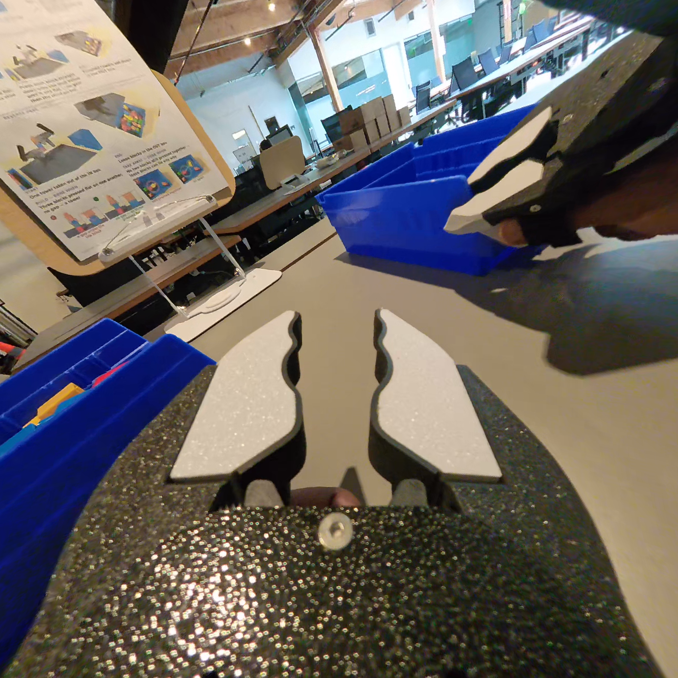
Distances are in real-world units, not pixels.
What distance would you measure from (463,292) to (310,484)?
223 mm

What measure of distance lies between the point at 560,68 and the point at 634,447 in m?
6.191

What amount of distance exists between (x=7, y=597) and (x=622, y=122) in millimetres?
415

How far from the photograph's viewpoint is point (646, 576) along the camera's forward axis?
0.106 m

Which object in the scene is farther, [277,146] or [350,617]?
[277,146]

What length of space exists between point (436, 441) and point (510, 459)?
0.017m

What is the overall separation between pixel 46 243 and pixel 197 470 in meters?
0.577

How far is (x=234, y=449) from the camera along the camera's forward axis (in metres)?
0.068

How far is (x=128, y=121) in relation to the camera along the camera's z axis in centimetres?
46.7

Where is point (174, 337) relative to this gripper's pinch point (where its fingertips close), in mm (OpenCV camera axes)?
(-125, 8, 72)

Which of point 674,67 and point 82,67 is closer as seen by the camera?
point 674,67

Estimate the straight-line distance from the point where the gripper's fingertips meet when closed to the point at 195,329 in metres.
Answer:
0.420

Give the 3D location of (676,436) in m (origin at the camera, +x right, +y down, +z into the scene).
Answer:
(0.159, 0.046, 0.134)

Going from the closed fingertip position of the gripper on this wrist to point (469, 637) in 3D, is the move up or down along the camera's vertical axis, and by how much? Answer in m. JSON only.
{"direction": "down", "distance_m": 0.051}

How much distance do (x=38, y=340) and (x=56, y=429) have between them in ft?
6.782

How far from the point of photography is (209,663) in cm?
3.7

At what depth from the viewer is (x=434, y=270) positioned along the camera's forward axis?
337 millimetres

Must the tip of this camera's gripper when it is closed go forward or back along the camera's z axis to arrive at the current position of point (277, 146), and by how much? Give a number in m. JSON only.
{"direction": "forward", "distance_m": 1.693}

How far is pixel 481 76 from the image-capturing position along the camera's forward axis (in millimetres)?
4066

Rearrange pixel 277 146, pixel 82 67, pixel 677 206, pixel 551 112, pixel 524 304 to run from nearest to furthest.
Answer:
pixel 677 206
pixel 551 112
pixel 524 304
pixel 82 67
pixel 277 146

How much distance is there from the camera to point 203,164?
1.728ft

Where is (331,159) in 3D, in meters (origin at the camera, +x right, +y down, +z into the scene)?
(-0.062, -1.459, 2.316)

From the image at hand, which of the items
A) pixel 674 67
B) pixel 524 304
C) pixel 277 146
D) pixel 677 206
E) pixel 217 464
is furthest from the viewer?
pixel 277 146

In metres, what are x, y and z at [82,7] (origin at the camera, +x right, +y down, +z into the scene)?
(-0.409, -0.528, 0.453)

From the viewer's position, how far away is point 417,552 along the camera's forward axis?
0.156ft

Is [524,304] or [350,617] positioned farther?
[524,304]

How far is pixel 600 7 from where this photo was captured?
0.115 metres
